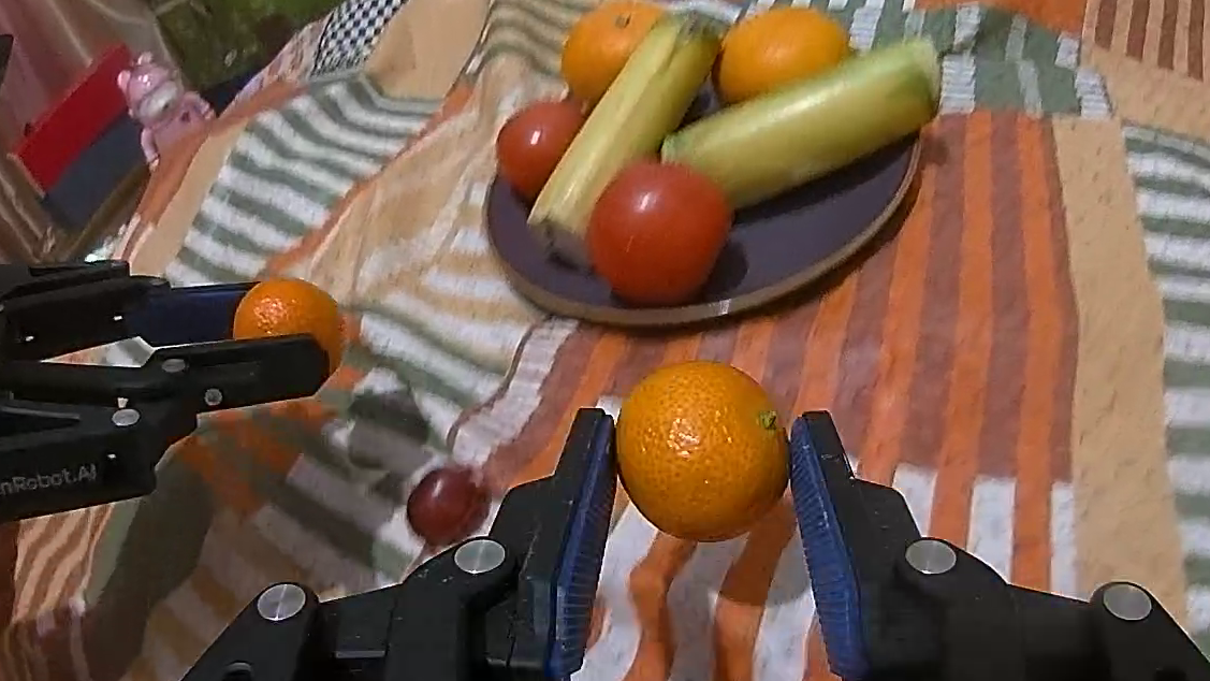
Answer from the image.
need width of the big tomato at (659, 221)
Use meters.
0.045 m.
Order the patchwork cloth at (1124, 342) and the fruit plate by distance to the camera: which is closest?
The patchwork cloth.
